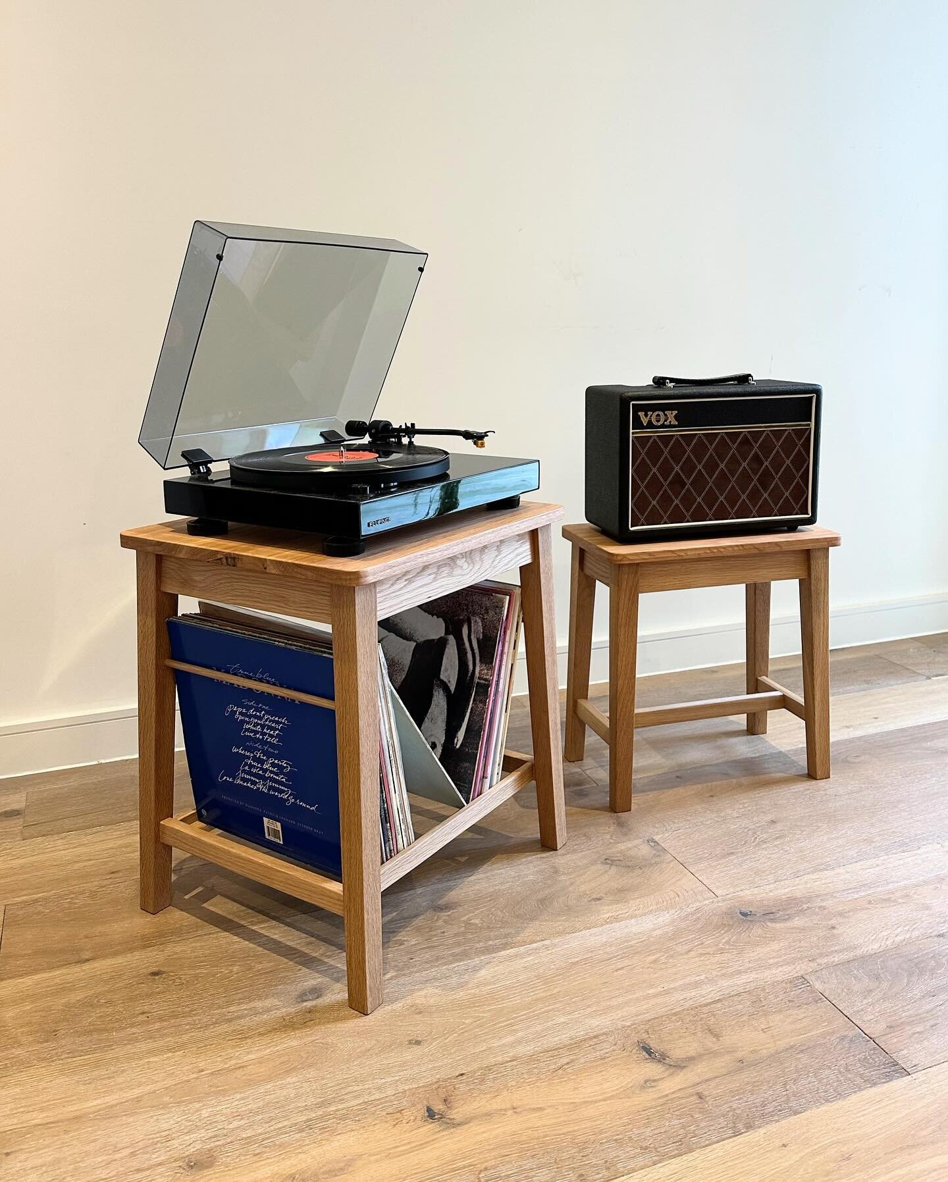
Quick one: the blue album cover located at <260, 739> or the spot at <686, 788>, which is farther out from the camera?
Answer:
the spot at <686, 788>
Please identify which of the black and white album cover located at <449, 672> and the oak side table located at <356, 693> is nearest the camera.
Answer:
the oak side table
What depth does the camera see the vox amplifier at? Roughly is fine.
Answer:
around 8 feet
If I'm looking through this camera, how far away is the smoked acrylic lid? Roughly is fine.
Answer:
around 7 feet
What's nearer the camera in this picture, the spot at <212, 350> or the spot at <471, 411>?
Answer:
the spot at <212, 350>
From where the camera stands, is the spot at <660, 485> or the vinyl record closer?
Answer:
the vinyl record
